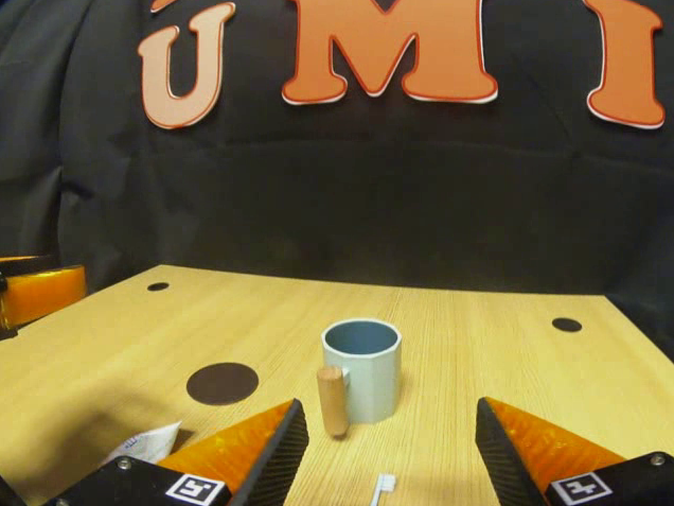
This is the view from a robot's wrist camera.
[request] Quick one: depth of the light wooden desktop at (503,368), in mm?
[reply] About 326 mm
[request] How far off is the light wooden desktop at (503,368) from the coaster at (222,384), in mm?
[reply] About 316 mm
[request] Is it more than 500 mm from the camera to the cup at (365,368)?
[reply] No
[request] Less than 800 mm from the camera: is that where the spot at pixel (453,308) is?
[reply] Yes
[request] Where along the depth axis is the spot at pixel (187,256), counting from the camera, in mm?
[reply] About 694 mm
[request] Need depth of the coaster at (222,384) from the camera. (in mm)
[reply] About 336 mm
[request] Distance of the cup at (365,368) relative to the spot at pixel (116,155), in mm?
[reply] About 696 mm
